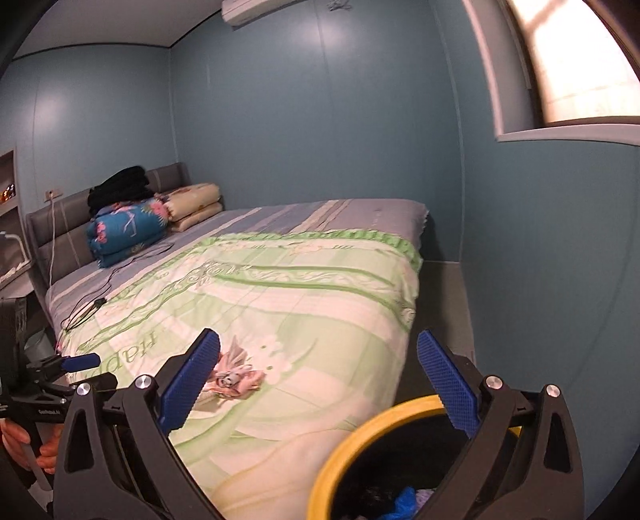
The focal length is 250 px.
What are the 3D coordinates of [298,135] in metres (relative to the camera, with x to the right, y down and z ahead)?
(-0.165, -0.945, 1.702)

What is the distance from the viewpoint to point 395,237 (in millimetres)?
880

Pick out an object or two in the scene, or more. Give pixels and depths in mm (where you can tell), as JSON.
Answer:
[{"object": "black cable", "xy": [92, 303]}, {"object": "wrapper", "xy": [236, 376], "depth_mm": 323}, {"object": "bin", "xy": [360, 447], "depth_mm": 207}]

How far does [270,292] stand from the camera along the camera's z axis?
0.607 metres

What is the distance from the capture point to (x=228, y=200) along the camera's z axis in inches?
87.60

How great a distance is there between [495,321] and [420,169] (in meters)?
1.140

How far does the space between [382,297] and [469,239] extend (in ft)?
3.591

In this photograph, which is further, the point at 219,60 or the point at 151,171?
the point at 151,171

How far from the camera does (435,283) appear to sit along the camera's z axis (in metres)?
1.453

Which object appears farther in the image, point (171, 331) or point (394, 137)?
point (394, 137)

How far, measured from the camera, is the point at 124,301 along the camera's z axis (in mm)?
683

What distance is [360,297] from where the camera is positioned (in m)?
0.511

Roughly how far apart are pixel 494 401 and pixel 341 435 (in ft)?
0.908

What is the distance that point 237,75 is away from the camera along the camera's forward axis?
1.628 meters

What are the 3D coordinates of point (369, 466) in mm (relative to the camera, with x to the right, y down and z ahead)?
(60, 249, 214)

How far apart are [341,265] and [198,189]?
6.099ft

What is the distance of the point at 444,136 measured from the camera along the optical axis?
1.302 metres
